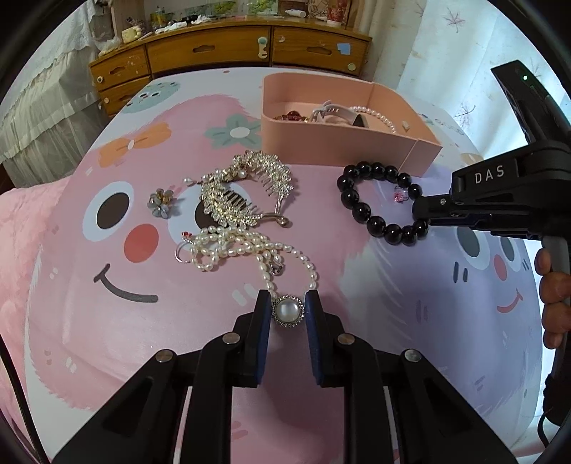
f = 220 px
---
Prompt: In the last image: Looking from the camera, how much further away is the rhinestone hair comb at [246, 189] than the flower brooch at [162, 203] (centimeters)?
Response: About 2.3 centimetres

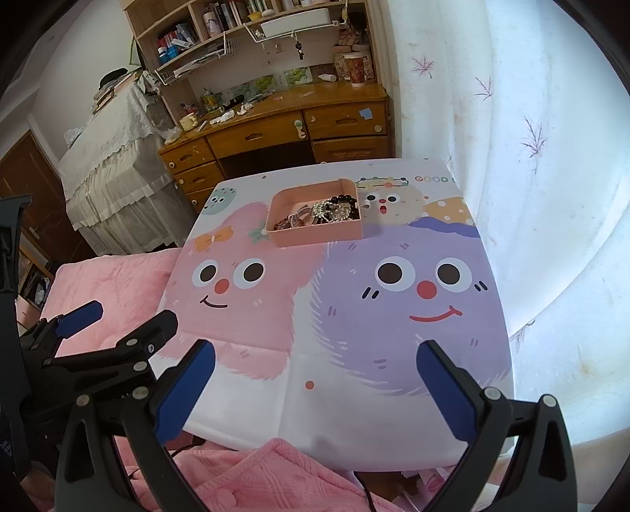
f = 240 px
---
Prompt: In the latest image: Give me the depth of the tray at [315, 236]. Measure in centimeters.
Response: About 43.4 centimetres

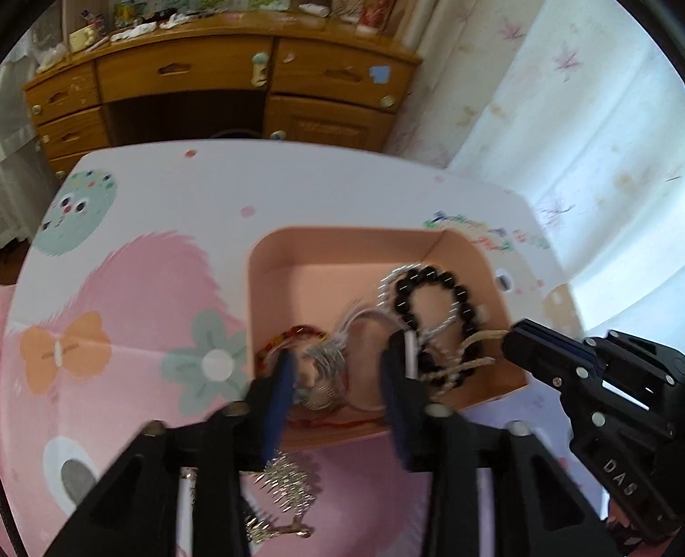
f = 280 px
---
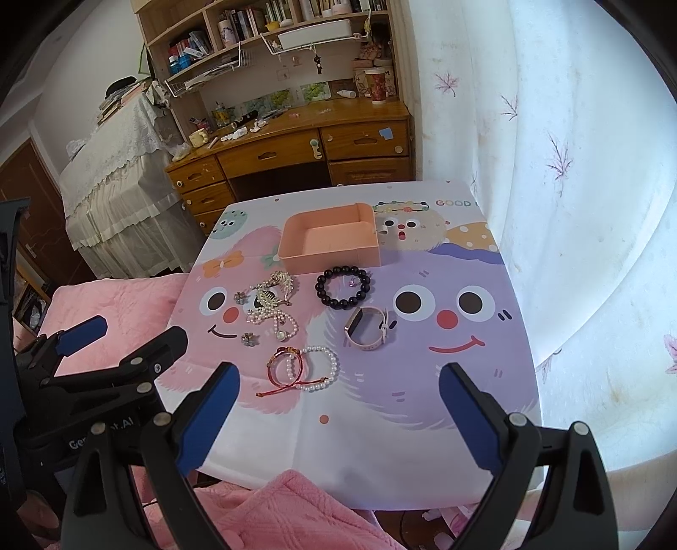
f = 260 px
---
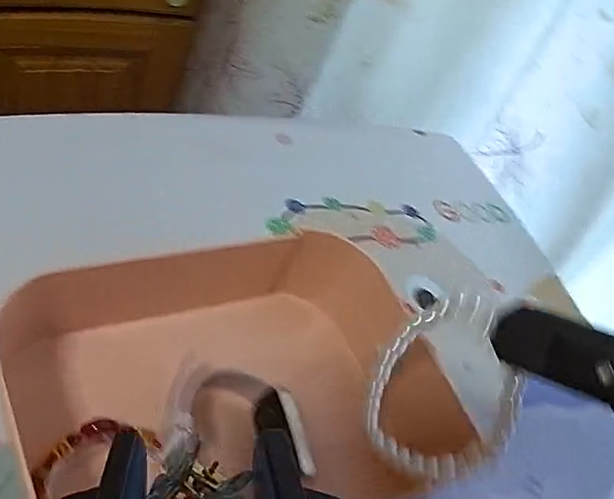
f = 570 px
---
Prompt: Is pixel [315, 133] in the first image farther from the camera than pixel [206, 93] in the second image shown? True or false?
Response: False

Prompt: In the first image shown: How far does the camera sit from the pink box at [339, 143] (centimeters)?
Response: About 17.0 centimetres

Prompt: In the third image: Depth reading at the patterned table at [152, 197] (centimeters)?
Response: About 20.9 centimetres

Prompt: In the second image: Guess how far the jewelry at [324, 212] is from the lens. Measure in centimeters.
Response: About 45.2 centimetres

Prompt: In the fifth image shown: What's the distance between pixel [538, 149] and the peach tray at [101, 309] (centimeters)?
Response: About 37.1 centimetres

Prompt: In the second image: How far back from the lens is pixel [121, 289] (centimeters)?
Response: About 71.6 centimetres

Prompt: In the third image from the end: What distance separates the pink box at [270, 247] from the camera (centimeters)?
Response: About 17.2 centimetres

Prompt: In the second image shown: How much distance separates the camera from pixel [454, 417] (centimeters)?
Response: About 6.9 centimetres

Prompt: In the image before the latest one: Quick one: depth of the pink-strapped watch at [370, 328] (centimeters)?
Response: About 37.9 centimetres

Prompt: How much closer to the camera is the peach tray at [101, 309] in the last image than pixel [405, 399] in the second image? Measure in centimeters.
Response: 3.6 centimetres

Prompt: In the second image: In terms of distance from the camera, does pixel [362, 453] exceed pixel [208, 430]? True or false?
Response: False

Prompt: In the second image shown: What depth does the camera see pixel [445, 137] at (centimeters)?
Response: About 48.5 centimetres

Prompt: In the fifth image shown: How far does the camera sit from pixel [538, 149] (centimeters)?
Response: About 44.4 centimetres

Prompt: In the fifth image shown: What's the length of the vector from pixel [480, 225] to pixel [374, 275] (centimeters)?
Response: About 20.1 centimetres

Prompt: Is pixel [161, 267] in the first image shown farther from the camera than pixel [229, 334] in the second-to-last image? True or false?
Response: False

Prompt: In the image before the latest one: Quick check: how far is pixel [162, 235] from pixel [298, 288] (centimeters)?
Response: About 129.1 centimetres

